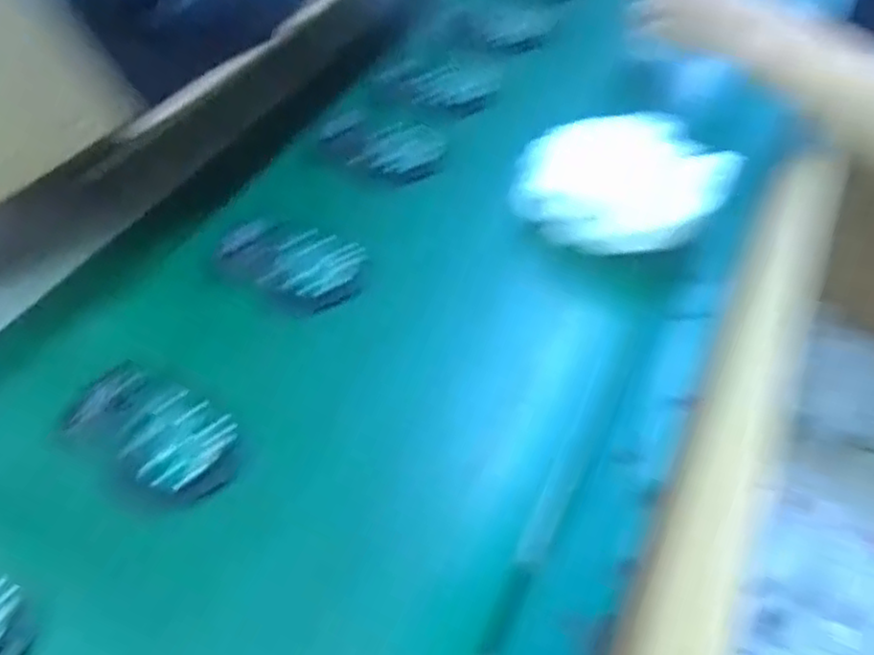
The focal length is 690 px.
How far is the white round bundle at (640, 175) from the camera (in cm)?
55.6
